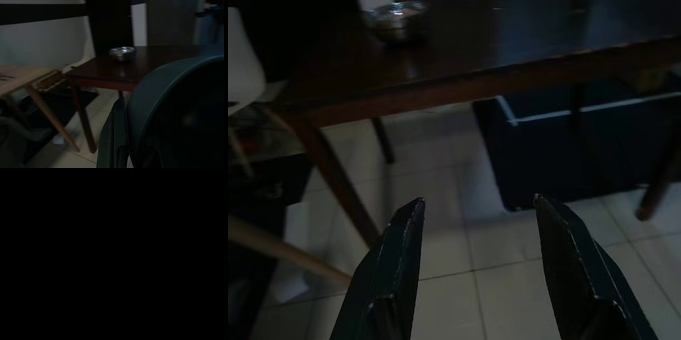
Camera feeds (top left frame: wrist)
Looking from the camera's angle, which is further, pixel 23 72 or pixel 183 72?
pixel 23 72

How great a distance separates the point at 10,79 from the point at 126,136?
3.125 ft

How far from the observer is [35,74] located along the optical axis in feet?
2.73

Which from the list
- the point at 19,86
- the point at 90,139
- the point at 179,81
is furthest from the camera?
the point at 90,139

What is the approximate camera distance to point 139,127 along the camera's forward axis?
7.1 cm

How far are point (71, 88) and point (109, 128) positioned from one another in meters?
0.77

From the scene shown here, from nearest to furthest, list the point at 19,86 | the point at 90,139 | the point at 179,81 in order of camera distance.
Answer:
the point at 179,81
the point at 19,86
the point at 90,139

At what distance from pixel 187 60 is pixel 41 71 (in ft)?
2.96

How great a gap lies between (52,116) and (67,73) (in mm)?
344

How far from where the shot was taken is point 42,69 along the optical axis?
872mm

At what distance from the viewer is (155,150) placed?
0.06m

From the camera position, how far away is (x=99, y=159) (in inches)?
2.57

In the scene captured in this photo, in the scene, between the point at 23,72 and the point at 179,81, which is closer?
the point at 179,81

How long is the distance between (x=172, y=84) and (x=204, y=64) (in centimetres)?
2.0

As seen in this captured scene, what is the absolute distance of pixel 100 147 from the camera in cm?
7.1

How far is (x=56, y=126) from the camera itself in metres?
0.97

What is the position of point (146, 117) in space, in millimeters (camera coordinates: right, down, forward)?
(16, 16, 68)

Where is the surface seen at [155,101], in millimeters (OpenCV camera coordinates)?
(20, 8, 67)

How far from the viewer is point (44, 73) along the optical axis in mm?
813

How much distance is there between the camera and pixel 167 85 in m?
0.07

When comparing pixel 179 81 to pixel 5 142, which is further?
pixel 5 142

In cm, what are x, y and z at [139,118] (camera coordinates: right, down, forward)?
(1.4, 1.8, 7.3)
